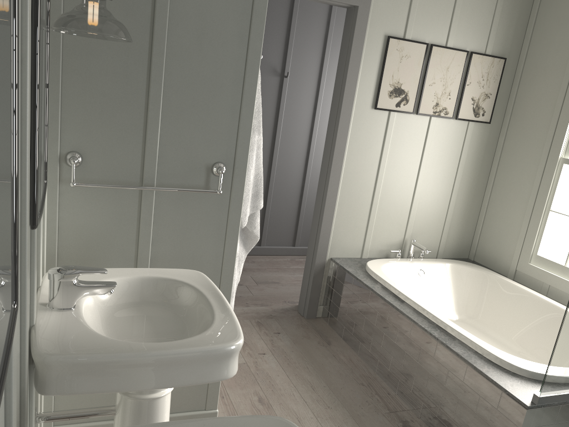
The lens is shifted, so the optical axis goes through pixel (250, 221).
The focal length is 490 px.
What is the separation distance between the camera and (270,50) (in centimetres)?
425

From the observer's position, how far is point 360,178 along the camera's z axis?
338cm

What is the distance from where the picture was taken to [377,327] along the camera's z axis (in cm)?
295

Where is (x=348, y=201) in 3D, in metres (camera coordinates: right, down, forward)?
(0.68, -0.14, 3.41)

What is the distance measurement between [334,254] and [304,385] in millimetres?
1059

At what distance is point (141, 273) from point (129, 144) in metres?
0.49

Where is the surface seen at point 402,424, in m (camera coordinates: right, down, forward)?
(0.77, 1.04, 2.51)

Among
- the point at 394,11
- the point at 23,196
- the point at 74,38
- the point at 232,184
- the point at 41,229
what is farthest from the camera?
the point at 394,11

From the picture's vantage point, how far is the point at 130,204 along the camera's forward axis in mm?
1889

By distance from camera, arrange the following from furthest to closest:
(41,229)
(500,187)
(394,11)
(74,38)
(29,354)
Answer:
(500,187)
(394,11)
(74,38)
(41,229)
(29,354)

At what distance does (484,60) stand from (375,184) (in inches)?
45.0

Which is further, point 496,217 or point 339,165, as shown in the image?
point 496,217

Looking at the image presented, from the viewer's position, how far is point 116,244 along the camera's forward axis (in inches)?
75.5

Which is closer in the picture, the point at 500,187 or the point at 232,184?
the point at 232,184

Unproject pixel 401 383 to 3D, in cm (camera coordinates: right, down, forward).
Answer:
(84, 90, 272)

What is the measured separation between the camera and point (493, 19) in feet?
11.0

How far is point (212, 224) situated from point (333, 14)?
3.07 m

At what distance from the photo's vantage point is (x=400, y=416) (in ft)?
8.42

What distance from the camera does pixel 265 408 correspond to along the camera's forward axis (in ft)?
8.18

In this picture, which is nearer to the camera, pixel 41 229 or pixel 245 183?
pixel 41 229

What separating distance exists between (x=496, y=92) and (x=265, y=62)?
72.8 inches

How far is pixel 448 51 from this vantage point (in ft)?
10.8

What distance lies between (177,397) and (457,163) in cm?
262
